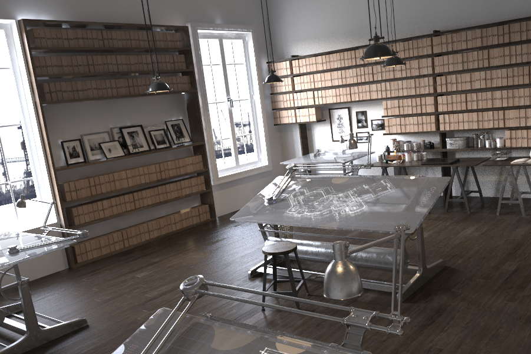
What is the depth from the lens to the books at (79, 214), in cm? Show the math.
Opposite edges: (76, 207), (79, 224)
Actual size across the view ≈ 22.5 cm
Size in pixels = √((79 − 76)² + (224 − 207)²) = 17 px
Focal length ≈ 520 px
Distance from the camera = focal length × actual size / size in pixels = 520 × 22.5 / 17 = 688.2 cm
